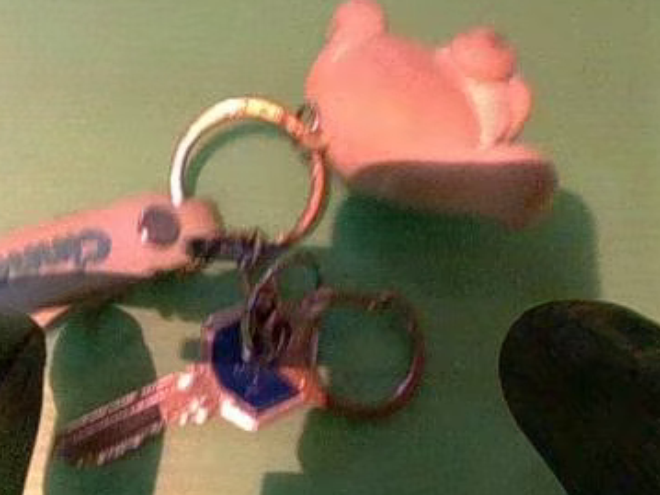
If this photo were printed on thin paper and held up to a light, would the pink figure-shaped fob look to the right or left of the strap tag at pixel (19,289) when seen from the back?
left

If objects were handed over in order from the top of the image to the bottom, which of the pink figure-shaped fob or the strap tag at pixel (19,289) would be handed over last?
the strap tag

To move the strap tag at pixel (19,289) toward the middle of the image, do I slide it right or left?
right

